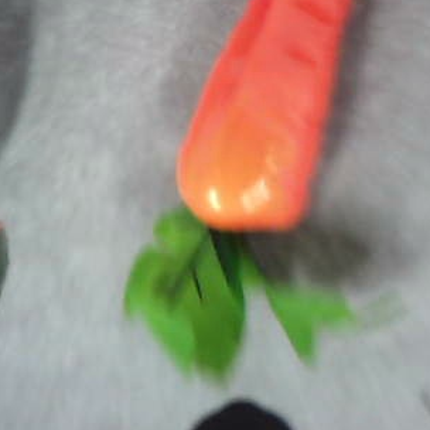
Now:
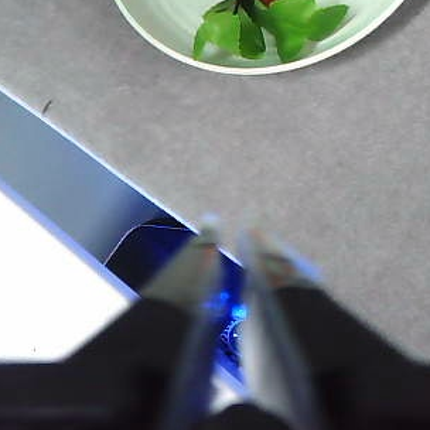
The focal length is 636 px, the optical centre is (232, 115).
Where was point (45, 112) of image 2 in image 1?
out of view
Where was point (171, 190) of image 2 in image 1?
out of view
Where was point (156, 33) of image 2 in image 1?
out of view
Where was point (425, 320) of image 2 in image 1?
out of view
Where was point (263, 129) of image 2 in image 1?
out of view
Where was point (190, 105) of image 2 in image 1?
out of view
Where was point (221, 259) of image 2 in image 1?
on the gripper
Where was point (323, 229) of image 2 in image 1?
out of view
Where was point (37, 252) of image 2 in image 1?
out of view
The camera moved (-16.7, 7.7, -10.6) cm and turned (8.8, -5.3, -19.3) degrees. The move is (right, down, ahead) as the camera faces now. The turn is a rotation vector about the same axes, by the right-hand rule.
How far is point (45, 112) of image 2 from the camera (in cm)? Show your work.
Match in image 1: out of view, so can't triangulate
Depth: about 39.4 cm
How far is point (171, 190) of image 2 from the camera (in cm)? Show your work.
Match in image 1: out of view, so can't triangulate
Depth: about 36.3 cm
